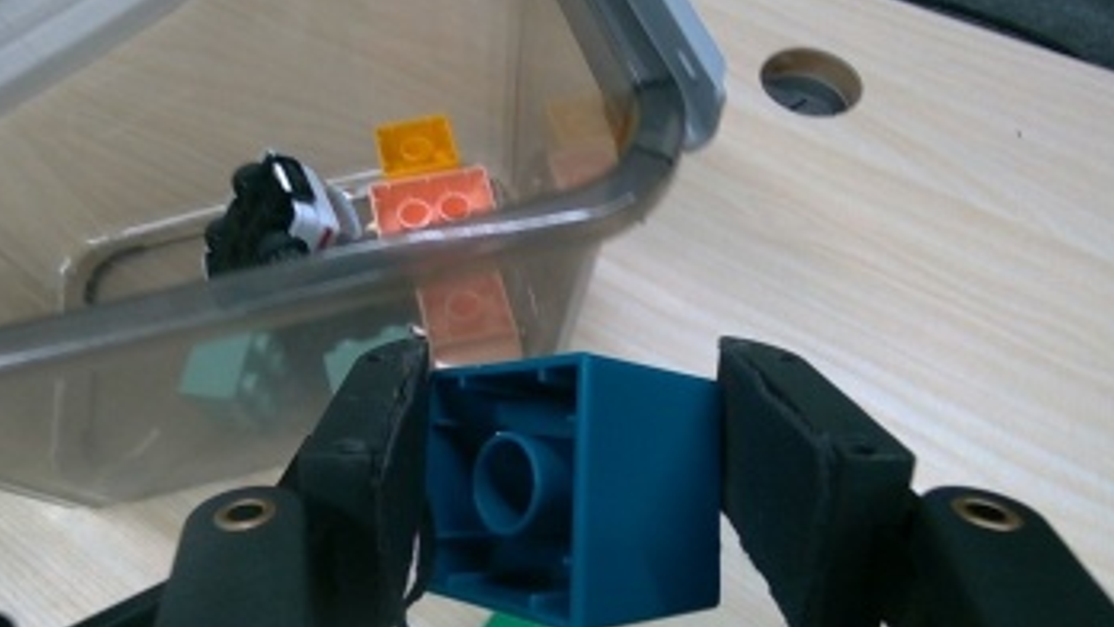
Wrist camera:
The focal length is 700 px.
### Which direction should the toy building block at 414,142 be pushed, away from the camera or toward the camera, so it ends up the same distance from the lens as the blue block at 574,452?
toward the camera

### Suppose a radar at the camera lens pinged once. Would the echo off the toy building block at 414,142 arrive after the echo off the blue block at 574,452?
yes

